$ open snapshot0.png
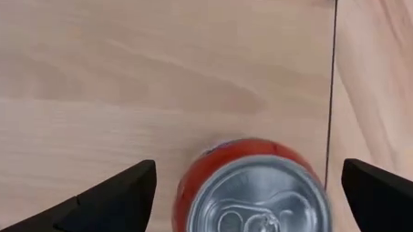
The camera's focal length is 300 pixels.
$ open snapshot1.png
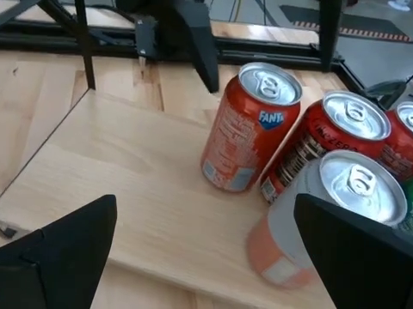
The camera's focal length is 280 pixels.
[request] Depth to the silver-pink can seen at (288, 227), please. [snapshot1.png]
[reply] Maybe 20.5 cm.
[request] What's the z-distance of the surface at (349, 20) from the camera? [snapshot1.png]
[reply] Somewhere near 295.1 cm.
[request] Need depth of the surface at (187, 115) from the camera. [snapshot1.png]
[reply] The camera is 42.7 cm from the surface at (187, 115).
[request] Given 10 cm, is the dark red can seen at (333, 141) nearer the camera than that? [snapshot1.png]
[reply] No
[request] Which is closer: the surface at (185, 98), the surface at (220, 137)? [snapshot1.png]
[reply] Pretty sure it's the surface at (220, 137).
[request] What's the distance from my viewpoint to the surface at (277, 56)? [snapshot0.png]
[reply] I'd estimate 24.1 cm.
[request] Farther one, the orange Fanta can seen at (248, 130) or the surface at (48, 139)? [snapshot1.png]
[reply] the surface at (48, 139)
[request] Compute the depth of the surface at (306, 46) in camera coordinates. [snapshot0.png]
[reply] The camera is 24.2 cm from the surface at (306, 46).
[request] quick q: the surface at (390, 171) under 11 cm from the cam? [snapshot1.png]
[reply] No
